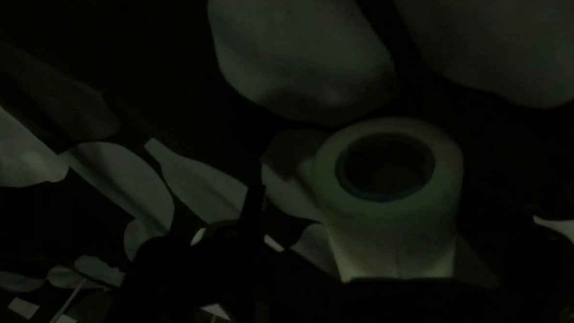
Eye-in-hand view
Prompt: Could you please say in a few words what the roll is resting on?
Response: On the dark surface with pale leaf-like shapes

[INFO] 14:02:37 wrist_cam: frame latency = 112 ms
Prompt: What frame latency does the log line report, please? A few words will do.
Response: 112 ms

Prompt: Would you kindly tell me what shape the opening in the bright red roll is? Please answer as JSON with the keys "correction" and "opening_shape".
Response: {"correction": "The roll is not bright red; it looks pale, whitish with a slight green tint.", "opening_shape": "round"}

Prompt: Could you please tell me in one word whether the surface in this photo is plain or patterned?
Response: Patterned

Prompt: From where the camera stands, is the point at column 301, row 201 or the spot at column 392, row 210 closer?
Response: spot at column 392, row 210

